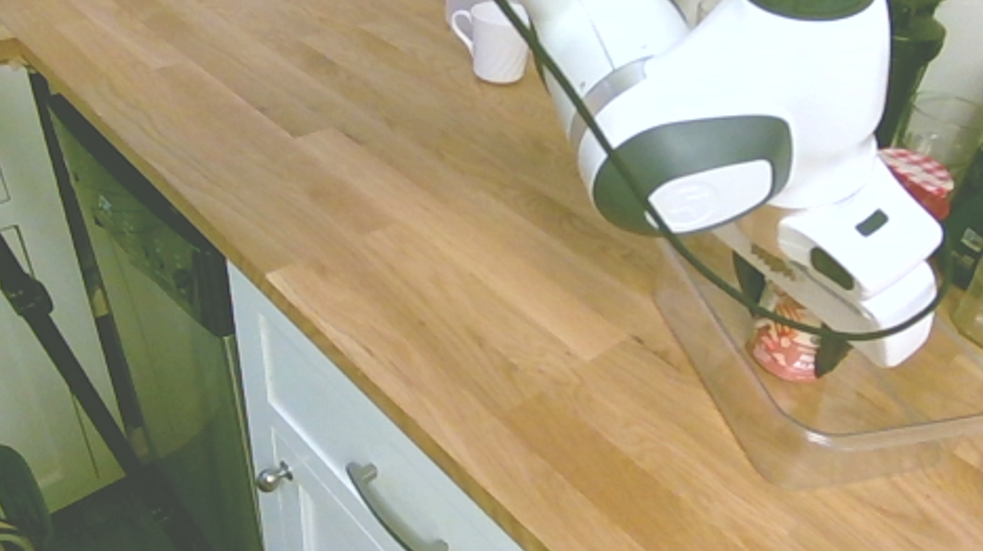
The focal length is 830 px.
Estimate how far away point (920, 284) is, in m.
0.496
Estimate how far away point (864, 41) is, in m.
0.403
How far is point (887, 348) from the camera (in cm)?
51.3
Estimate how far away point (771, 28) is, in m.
0.399
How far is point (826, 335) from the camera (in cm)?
59.6
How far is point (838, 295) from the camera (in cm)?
53.6
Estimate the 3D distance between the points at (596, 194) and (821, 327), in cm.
24.4
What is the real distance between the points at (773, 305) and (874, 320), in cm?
18.5
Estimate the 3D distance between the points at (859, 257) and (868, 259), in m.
0.005
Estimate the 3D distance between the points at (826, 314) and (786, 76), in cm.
21.2
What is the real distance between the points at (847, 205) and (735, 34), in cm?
13.9
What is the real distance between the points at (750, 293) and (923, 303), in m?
0.174
